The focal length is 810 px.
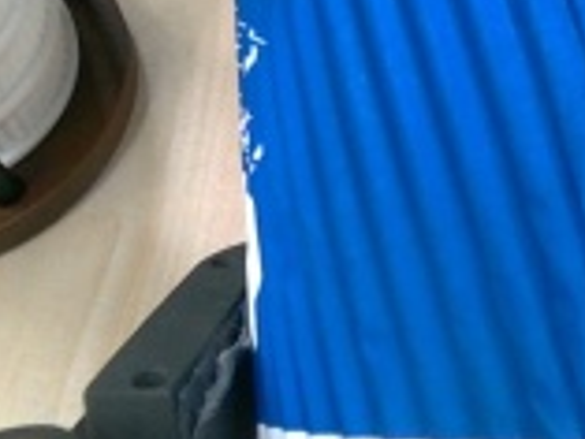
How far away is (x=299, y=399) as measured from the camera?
0.067m

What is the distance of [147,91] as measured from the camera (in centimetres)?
24.1

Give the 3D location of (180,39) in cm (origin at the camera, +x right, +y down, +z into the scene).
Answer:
(-3.1, -5.2, 24.8)

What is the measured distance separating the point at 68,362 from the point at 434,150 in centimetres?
16.8

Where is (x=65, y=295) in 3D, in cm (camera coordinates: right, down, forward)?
(-5.4, 1.9, 21.4)

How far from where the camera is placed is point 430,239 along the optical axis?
56 millimetres

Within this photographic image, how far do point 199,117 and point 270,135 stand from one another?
17.4 cm

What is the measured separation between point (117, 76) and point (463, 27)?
189 millimetres

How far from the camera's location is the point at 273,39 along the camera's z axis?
0.204 ft

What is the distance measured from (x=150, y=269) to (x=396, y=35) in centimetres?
16.8

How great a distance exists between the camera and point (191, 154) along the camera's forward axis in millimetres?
230

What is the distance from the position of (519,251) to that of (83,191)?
0.183 metres

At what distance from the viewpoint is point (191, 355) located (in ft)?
0.247

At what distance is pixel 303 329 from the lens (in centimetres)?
6.5

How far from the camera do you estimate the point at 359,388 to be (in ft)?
0.202

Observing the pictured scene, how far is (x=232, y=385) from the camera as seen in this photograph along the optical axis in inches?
3.04

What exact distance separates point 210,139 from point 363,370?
17.6 cm

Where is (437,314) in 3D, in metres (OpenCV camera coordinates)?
(0.010, 0.007, 0.057)
